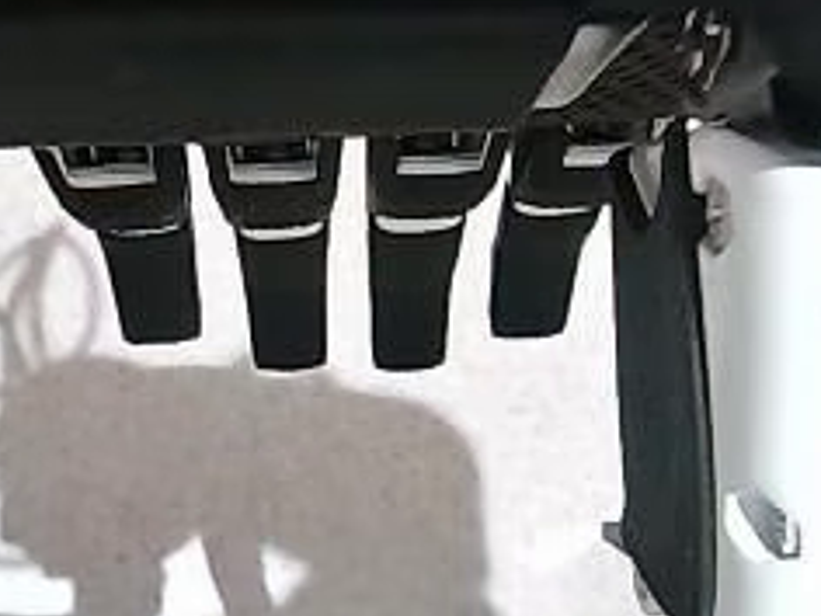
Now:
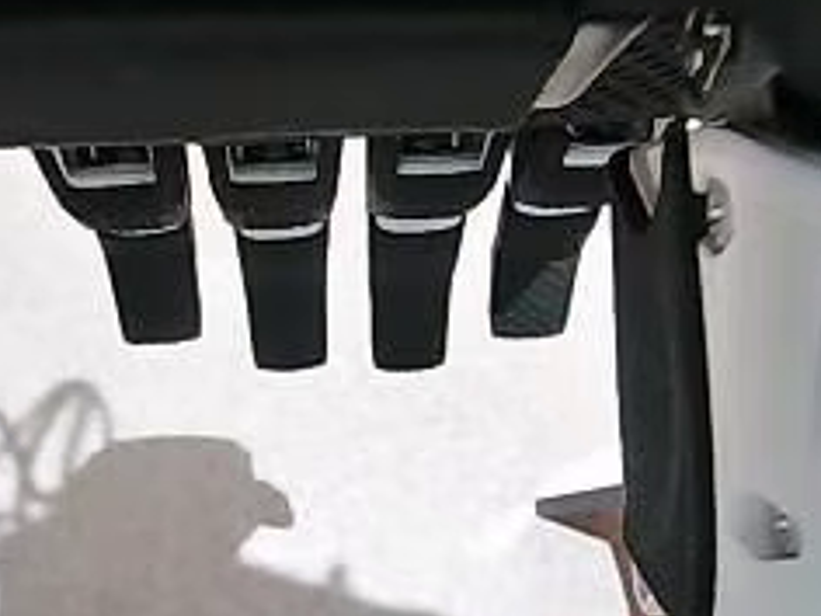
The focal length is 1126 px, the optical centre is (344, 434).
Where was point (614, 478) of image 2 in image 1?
hidden
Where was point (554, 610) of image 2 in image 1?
out of view
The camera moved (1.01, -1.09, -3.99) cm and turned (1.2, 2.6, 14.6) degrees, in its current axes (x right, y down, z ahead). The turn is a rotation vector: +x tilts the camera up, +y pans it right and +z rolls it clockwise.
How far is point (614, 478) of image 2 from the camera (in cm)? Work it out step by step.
Same point in image 1: hidden, so can't triangulate
Estimated depth ≈ 60.7 cm
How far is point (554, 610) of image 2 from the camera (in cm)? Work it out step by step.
Same point in image 1: out of view, so can't triangulate
Estimated depth ≈ 58.1 cm
